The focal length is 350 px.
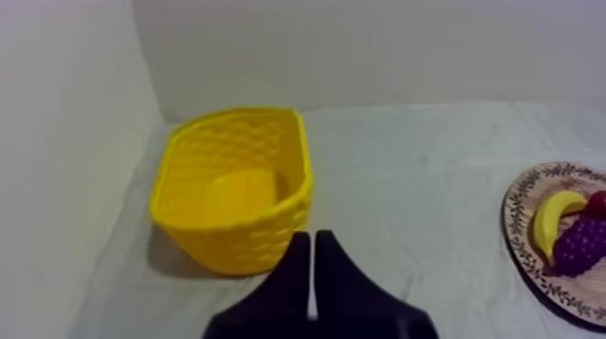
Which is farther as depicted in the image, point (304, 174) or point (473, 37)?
point (473, 37)

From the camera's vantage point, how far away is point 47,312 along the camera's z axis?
1.065 ft

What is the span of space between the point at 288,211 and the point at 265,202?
0.535 ft

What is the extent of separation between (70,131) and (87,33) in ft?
0.519

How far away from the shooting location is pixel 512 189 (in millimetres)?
472

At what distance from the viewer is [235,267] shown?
404 mm

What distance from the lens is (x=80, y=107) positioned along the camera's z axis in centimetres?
43.5

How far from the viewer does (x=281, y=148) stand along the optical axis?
0.541 meters

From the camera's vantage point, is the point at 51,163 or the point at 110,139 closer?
the point at 51,163

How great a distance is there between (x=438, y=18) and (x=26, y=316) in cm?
81.3

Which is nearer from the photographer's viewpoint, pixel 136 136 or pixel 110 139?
pixel 110 139

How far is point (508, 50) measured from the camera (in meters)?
0.622

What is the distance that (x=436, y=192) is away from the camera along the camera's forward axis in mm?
501

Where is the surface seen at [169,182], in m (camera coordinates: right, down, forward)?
(-0.179, 0.014, 0.444)

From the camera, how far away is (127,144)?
585 mm

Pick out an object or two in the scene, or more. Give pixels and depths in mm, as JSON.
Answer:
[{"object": "yellow basket", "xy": [236, 194], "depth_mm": 536}, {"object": "cloth", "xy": [424, 206], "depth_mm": 483}, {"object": "wall", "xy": [361, 53], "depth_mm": 646}]

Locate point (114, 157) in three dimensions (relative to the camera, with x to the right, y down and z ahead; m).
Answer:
(-0.322, -0.026, 0.536)

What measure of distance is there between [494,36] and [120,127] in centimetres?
75.4
